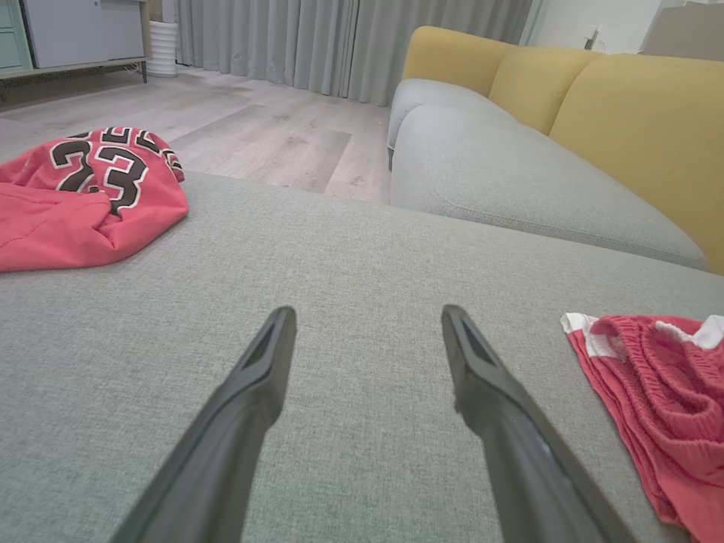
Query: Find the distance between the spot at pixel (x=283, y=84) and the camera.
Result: about 351.0 cm
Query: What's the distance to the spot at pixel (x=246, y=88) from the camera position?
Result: about 300.4 cm
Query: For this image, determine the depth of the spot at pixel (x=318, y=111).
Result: about 271.7 cm
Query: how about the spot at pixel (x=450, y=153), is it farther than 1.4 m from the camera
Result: no
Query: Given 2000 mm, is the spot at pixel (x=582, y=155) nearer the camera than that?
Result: yes
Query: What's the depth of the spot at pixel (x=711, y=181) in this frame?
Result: about 73.8 cm
